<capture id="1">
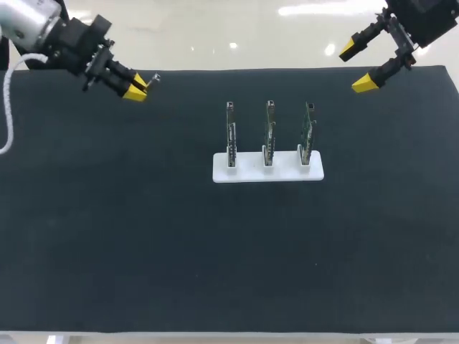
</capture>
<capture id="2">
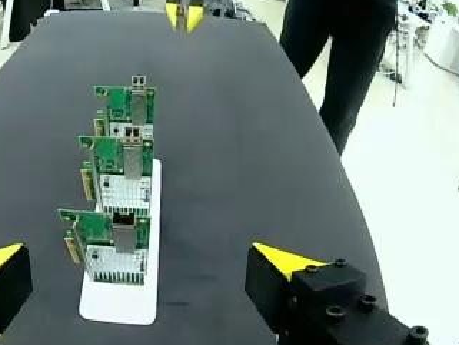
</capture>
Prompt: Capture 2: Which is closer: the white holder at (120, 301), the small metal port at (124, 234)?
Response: the small metal port

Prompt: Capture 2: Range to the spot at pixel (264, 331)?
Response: 29.3 cm

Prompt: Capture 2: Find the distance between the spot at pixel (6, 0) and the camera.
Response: 176.5 cm

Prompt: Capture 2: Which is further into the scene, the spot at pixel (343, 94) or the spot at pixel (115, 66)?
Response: the spot at pixel (343, 94)

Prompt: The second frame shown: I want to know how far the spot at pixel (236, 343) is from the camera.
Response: 28.0 cm

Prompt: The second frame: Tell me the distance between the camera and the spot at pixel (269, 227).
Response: 38.5 cm

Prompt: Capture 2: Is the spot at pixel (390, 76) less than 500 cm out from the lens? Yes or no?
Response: yes

